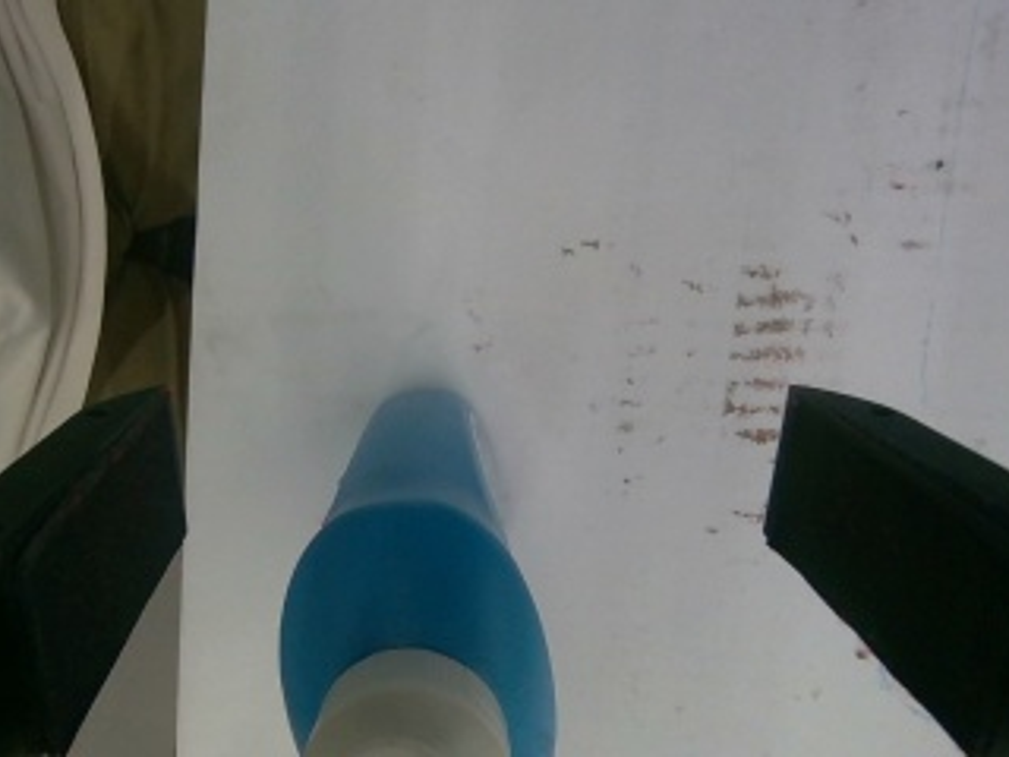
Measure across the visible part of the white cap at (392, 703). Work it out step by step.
True size ≈ 2.7 cm
Endpoints: (326, 703), (496, 703)
Size in the image = 496 - 326 = 170 px
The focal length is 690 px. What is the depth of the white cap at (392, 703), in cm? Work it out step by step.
Depth = focal length × true size / size in the image = 690 × 2.7 / 170 = 11.0 cm
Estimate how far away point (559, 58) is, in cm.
27.0
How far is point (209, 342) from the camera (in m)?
0.291
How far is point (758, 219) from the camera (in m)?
0.272
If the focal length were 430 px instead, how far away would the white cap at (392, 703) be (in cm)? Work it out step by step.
Depth = focal length × true size / size in the image = 430 × 2.7 / 170 = 6.8 cm
